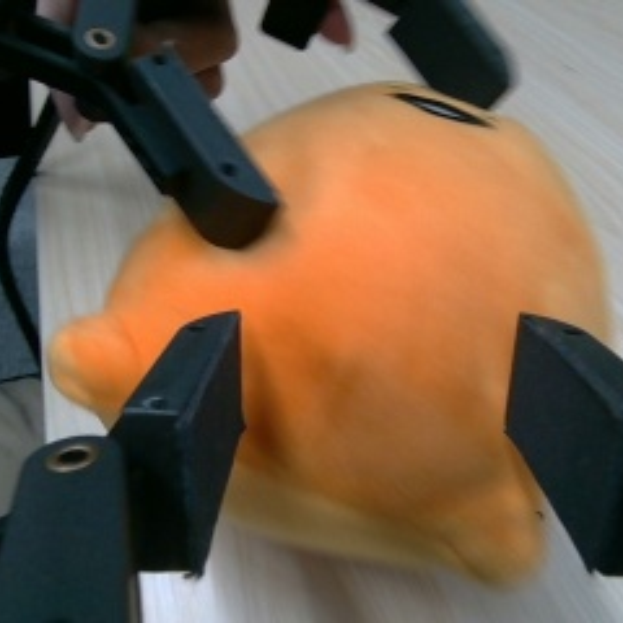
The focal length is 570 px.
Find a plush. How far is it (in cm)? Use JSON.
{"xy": [427, 240], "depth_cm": 11.9}
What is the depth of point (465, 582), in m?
0.16
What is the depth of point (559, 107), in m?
0.34
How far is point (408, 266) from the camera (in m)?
0.12
